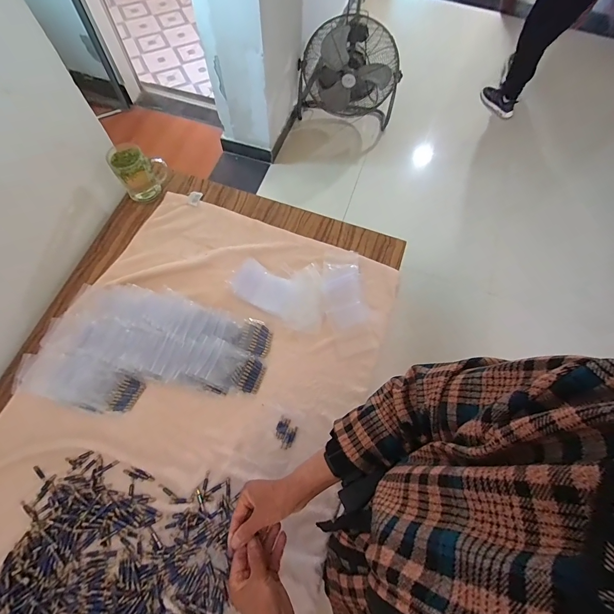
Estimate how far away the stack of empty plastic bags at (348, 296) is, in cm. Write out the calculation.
Opposite edges: (328, 262), (345, 329)
Real span ≈ 15.2 cm
Apparent span = sqrt((345 - 328)^2 + (329 - 262)^2) = 69 px
Focal length ≈ 320 px
Depth = focal length * real span / apparent span = 320 * 15.2 / 69 = 70.5 cm
